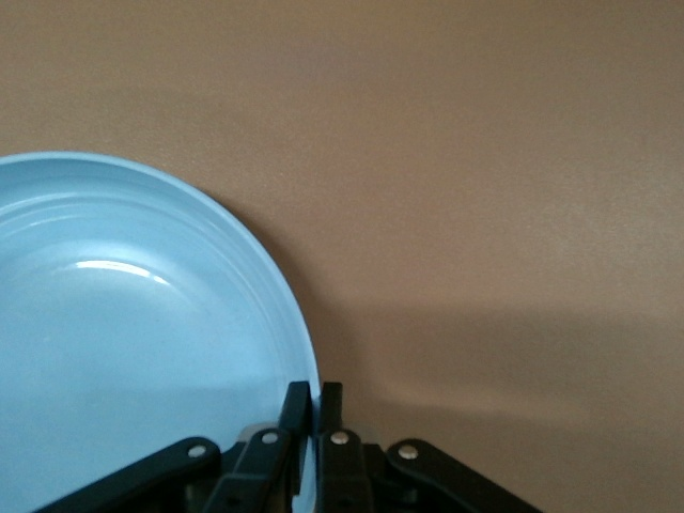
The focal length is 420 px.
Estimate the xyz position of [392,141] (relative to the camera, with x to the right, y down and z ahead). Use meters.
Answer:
(0.020, -0.048, 0.170)

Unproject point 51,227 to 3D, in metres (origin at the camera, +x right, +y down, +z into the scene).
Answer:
(-0.117, -0.012, 0.163)

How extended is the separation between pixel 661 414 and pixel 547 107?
136mm

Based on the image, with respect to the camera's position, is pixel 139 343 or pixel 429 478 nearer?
pixel 429 478

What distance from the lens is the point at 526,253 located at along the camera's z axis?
170mm

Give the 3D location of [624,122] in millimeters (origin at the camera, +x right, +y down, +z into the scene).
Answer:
(116, -56, 169)

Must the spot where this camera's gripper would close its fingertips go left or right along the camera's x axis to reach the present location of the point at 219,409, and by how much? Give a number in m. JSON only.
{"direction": "left", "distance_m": 0.039}

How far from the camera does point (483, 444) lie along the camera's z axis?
0.562 feet

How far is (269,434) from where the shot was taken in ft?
0.39

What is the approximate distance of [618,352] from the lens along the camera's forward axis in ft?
0.56

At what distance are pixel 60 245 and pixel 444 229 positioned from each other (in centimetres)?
15.5

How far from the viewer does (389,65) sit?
170 millimetres

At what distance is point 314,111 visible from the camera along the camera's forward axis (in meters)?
0.17

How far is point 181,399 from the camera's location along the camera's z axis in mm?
165

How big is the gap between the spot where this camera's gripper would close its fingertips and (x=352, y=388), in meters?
0.02

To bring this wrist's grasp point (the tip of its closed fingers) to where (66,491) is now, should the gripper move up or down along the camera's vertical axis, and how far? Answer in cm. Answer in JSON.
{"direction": "down", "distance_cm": 3.4}

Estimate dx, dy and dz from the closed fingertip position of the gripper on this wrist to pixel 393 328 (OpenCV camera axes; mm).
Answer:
(31, -31, 7)

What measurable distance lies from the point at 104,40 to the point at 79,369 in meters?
0.14

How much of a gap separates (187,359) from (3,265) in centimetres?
8.2

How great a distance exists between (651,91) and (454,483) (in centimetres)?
17.4

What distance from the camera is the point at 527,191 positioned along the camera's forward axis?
17.0 cm

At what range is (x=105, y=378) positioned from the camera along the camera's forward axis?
0.17 m

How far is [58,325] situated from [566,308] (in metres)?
0.21

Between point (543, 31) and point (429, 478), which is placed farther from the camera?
point (543, 31)
